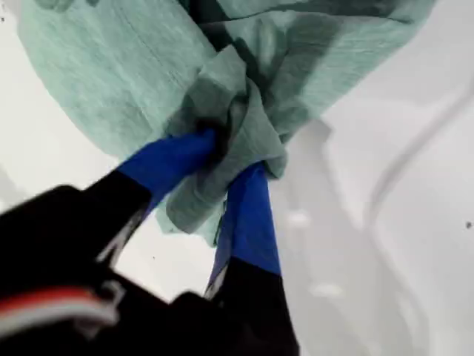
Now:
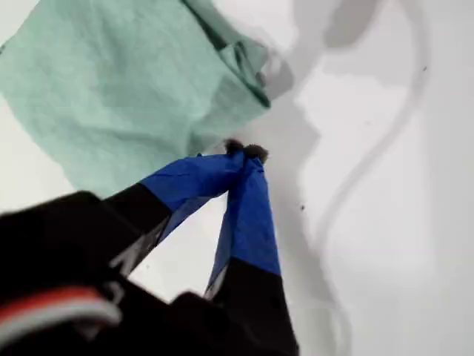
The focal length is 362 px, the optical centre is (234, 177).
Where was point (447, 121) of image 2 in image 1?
out of view
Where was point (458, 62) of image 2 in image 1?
out of view
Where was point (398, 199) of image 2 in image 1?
out of view
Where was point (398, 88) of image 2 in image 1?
out of view
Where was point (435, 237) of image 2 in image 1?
out of view
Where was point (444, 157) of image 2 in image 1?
out of view
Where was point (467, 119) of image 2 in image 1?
out of view
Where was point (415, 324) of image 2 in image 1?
out of view
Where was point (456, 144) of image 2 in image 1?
out of view
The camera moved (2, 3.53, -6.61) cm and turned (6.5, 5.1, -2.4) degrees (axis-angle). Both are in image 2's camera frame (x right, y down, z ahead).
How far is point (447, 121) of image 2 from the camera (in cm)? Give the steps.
In image 1: out of view, so can't triangulate
Depth by eye ≈ 19.3 cm
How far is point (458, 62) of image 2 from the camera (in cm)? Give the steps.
In image 1: out of view, so can't triangulate
Depth by eye ≈ 18.4 cm
